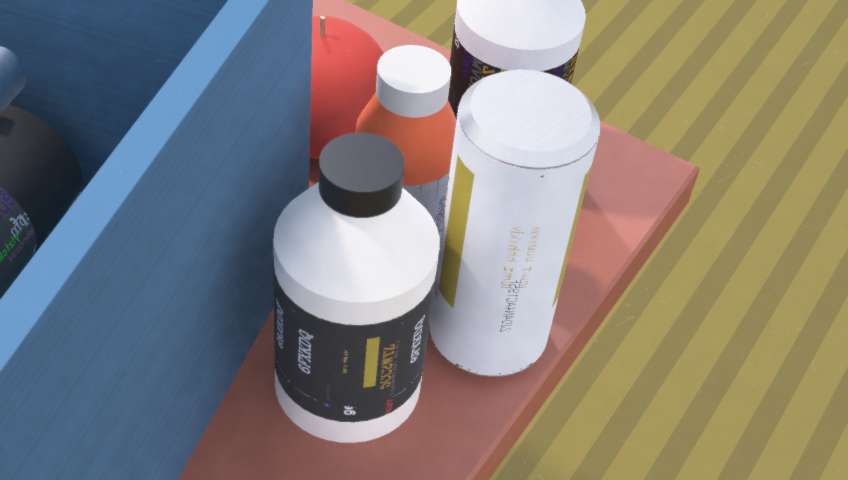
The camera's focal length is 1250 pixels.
Need to know the nearer one: the spot at pixel (652, 466) or the bottle seen at (353, 294).
=> the bottle seen at (353, 294)
Need to know the nearer one: the spot at pixel (316, 49) or the can seen at (510, 218).
=> the can seen at (510, 218)
Need to know the nearer one: the spot at pixel (621, 341) or the spot at pixel (219, 304).
=> the spot at pixel (219, 304)
Give me the range from the camera to the spot at pixel (303, 42).
=> approximately 48.6 centimetres
